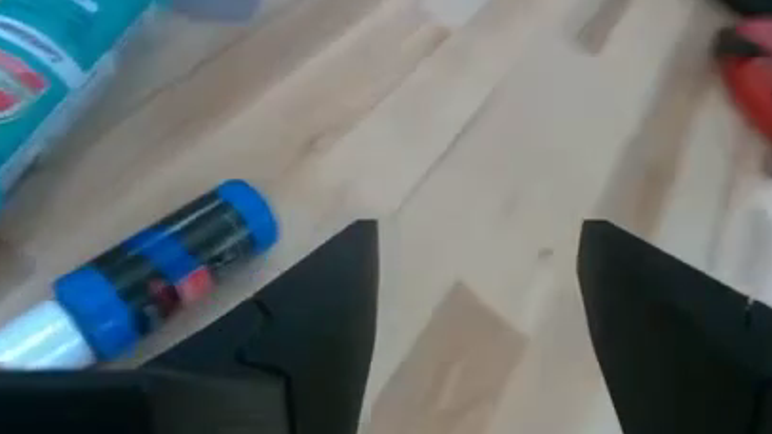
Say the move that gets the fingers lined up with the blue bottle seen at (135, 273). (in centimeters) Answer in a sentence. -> Shift 11.3 cm left and 6.1 cm down.
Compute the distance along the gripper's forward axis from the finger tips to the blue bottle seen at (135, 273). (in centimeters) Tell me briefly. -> About 8.3 cm along the axis.
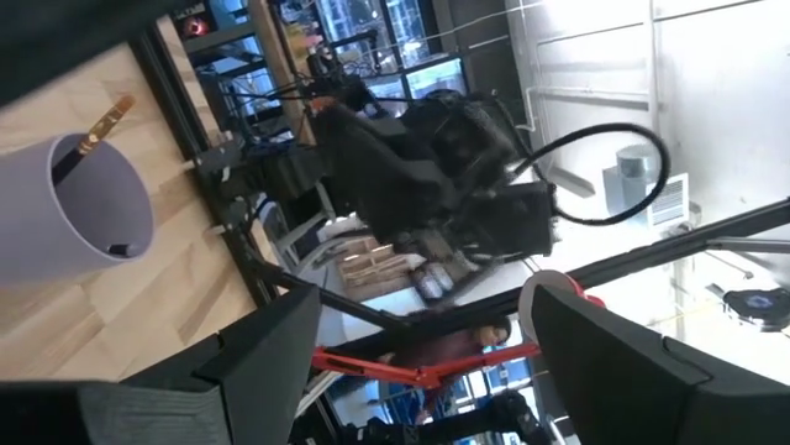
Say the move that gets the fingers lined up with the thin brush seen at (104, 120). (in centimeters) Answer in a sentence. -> Shift 17.6 cm left and 3.5 cm up.
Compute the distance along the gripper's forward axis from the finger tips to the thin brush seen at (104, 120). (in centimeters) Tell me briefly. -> About 13.3 cm along the axis.
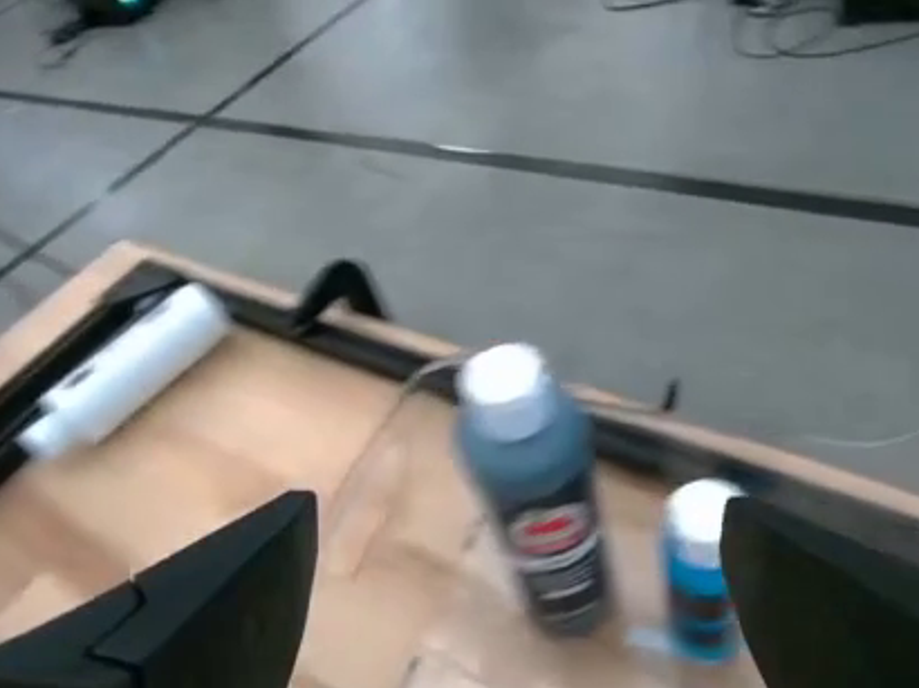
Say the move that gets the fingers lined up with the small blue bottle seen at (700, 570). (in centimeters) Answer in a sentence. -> Shift 8.2 cm right and 10.0 cm down.
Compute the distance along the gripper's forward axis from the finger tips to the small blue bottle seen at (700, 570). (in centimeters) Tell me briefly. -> About 13.8 cm along the axis.
